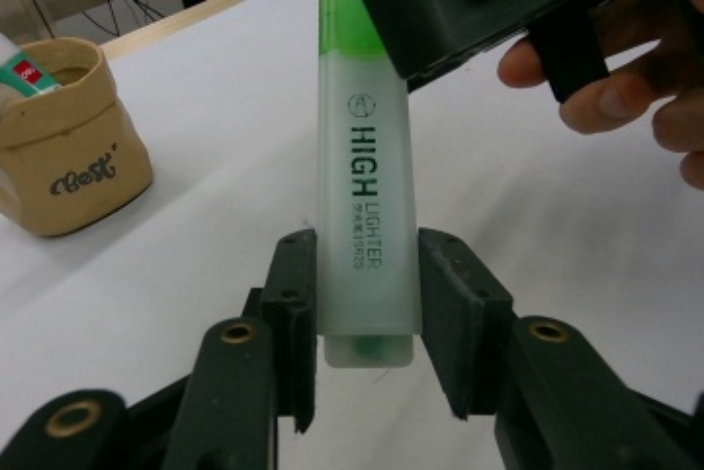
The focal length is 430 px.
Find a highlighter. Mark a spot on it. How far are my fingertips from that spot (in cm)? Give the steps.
Where the fingertips would meet: at (368, 263), depth ~ 11.4 cm
Highlighter: at (368, 253), depth ~ 8.6 cm
Forward = object depth - fingertip depth = 8.6 - 11.4 = -2.8 cm
Right of the fingertips ~ -0.2 cm
Down from the fingertips ~ -0.4 cm
Distance = sqrt(forward**2 + right**2 + down**2) = sqrt((-2.8)**2 + (-0.2)**2 + (-0.4)**2) = 2.8 cm
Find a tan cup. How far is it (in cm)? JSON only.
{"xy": [59, 153], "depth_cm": 20.7}
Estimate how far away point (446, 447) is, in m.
0.154
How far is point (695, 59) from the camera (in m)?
0.154
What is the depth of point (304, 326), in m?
0.068
